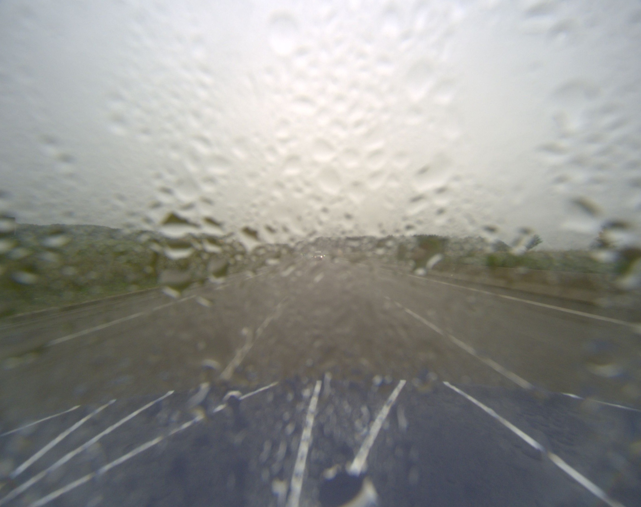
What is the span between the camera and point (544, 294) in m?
7.87

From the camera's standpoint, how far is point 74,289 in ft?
37.9

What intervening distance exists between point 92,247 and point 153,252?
10.9 feet

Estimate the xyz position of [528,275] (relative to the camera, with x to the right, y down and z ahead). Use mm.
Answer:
(7287, 787, 8689)

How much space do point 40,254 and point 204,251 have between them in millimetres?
17241

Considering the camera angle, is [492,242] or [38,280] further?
[492,242]

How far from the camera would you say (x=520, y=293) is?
8.69 metres

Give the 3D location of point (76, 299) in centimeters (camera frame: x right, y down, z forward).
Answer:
(-1067, 202, 1074)

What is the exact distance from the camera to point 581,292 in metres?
6.88

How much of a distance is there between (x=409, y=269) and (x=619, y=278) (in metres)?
13.3

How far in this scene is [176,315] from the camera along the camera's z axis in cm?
730

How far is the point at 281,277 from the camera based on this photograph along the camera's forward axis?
60.0 feet

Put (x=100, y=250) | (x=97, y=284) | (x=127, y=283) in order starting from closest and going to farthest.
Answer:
(x=97, y=284) < (x=127, y=283) < (x=100, y=250)

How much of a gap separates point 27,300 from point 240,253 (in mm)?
33679

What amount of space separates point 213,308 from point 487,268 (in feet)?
38.1

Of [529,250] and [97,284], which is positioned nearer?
[97,284]

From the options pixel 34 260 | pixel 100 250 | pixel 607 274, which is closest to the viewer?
pixel 607 274

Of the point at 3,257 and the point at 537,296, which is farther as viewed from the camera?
the point at 3,257

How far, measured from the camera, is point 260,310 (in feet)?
24.8

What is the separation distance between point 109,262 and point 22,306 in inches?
235

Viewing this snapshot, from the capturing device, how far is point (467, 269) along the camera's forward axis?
1228 centimetres

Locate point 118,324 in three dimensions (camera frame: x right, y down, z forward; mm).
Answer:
(-5347, 1863, 6488)

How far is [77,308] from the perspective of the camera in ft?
28.0
